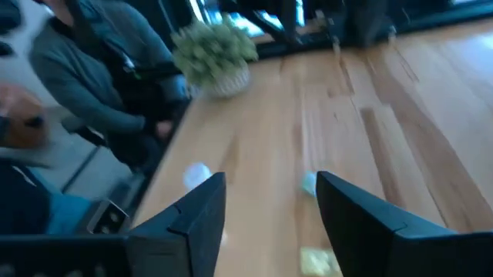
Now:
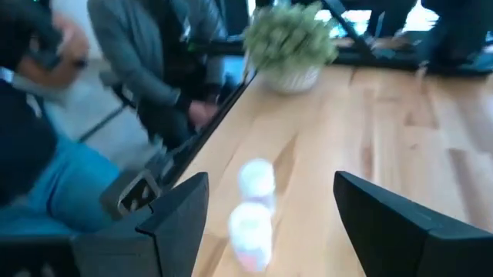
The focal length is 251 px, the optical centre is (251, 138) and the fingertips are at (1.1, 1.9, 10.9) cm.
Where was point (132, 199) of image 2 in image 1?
[101, 226]
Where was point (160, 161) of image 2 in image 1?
[125, 186]
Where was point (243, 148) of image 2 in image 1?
[196, 155]
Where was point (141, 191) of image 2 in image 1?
[109, 216]
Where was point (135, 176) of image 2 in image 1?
[98, 207]
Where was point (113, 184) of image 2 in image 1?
[83, 218]
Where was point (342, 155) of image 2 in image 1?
[277, 139]
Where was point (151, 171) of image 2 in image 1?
[110, 199]
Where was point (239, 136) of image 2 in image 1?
[193, 145]
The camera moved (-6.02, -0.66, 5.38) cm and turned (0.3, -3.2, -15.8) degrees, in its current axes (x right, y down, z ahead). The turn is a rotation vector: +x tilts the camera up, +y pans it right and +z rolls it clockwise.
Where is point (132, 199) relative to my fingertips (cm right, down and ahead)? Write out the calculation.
In image 1: (101, 226)
Lens distortion: small, but the parallax is too slight for a reliable depth
Depth by eye ≈ 24.8 cm
Right of the camera ≈ -11.9 cm
Down from the camera ≈ 6.1 cm
Offset = (right, down, depth) - fingertips = (-11.9, 6.1, 24.8) - (1.1, 1.9, 10.9) = (-13.0, 4.2, 13.9) cm
If I closed now, would that point be between the fingertips? no
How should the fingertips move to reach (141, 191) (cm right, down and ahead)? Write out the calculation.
In image 1: (109, 216)
Lens distortion: small
Without the rotation = (109, 216) rotated by (-0.3, 3.2, 15.8) degrees = (111, 176)
Disparity in x = 111 - 141 = -30 px
Pixels from centre = 111 - 251 = -140 px
Depth = (focal length × move right - pixels from centre × move ahead) / disparity = (251 × (-6.02) - (-140) × 5.38) / (-30) = (-1511.02 - (-753.2)) / (-30) = -757.82 / (-30) = 25.3 cm
Right of the camera ≈ -11.2 cm
Down from the camera ≈ 5.3 cm
Offset = (right, down, depth) - fingertips = (-11.2, 5.3, 25.3) - (1.1, 1.9, 10.9) = (-12.3, 3.4, 14.4) cm
If I closed now, would that point be between the fingertips? no
